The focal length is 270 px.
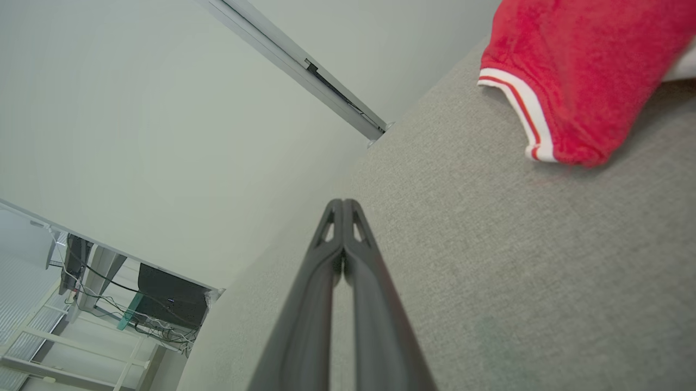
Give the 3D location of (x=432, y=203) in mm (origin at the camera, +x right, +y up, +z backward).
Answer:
(76, -10, -232)

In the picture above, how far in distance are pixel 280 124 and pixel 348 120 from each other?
0.576 feet

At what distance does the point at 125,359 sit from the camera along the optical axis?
2266 mm

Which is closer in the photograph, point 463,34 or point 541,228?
point 541,228

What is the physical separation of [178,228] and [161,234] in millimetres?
87

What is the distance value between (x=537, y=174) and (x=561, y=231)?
44mm

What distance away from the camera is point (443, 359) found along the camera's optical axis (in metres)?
0.160

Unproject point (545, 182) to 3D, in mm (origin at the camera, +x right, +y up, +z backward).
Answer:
(127, 6, -167)

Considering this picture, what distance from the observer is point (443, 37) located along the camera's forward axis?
22.21 inches

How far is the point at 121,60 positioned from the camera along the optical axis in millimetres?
588

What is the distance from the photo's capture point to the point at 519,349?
5.26 inches

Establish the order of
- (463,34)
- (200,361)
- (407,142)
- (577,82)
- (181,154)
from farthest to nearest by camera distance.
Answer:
(181,154) → (463,34) → (200,361) → (407,142) → (577,82)

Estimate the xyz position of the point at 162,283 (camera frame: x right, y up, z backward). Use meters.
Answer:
(-1.017, -0.509, -1.443)

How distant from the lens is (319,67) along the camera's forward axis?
60.7 cm

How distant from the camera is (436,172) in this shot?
251mm

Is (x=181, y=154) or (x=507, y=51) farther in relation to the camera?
(x=181, y=154)

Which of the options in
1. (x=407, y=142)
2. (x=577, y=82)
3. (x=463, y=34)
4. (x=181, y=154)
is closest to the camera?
(x=577, y=82)

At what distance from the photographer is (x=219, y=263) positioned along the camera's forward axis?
106.7 centimetres

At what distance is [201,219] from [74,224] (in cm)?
48.7

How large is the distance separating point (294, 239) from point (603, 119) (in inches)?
15.89

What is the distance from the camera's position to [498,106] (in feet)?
0.769

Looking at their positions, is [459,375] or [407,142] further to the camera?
[407,142]

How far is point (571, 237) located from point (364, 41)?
562 mm
